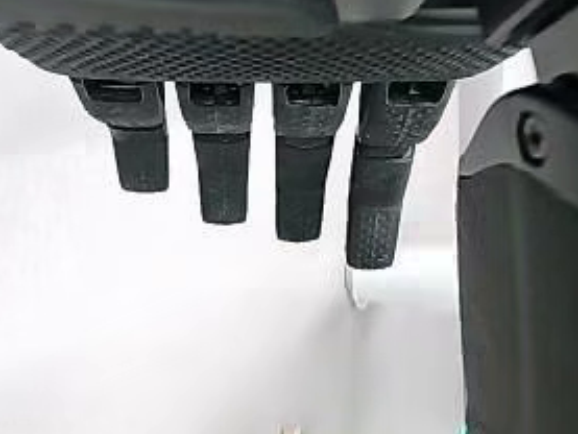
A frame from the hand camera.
(1) If I'm looking through this camera, how far away is pixel x=17, y=428 in mm? No need to be exact.
Solution: 772 millimeters.
(2) If I'm looking through this camera, how far away is pixel x=395, y=163 in mm? No need to be exact.
Solution: 144 millimeters.
(3) If I'm looking through this camera, how far away is pixel x=157, y=30 in mm? No need to be exact.
Solution: 66 millimeters.
